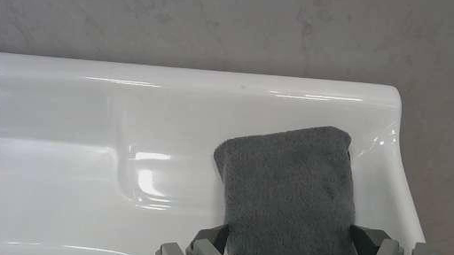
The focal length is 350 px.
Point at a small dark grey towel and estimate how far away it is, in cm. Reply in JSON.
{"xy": [288, 180], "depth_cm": 23.4}
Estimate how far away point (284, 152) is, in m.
0.243
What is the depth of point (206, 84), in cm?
25.8
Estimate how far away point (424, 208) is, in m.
0.446
